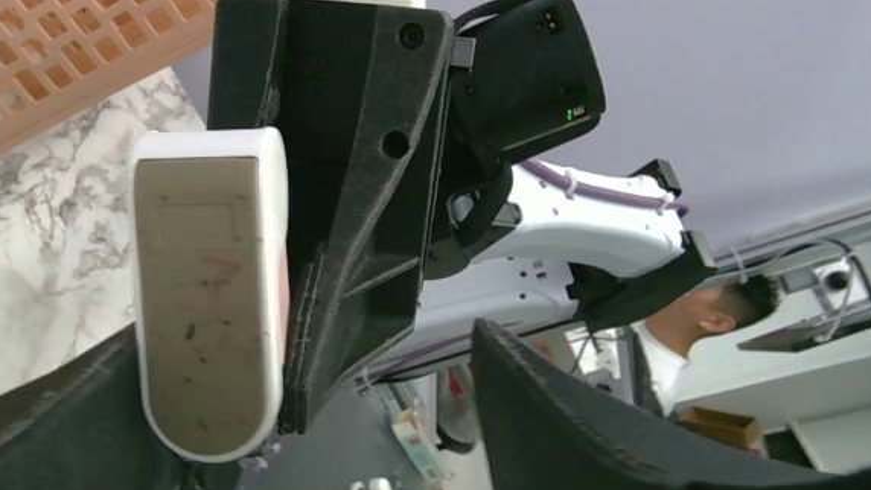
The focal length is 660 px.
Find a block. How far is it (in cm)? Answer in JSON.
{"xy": [204, 289], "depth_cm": 12.6}
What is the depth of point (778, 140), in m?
0.721
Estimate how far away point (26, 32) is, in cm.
40.5
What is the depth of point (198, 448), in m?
0.132
